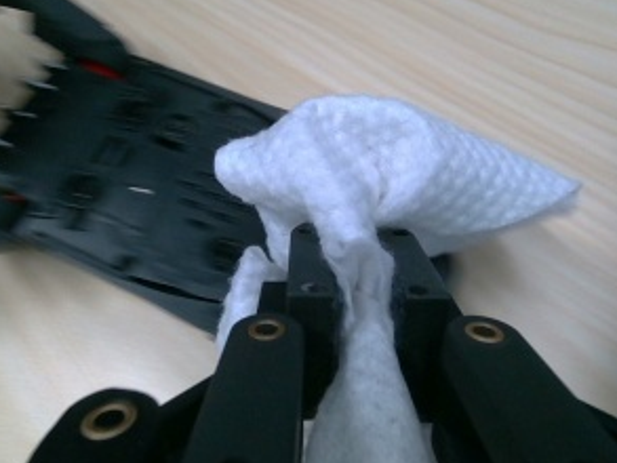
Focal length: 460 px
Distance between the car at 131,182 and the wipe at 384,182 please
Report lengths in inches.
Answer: 3.1 inches
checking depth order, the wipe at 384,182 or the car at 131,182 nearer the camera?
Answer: The wipe
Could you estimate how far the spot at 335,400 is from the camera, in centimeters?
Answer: 7.1 centimeters
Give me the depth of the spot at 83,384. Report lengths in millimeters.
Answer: 138 millimeters
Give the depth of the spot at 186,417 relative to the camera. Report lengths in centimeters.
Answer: 6.3 centimeters
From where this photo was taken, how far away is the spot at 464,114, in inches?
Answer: 6.6 inches
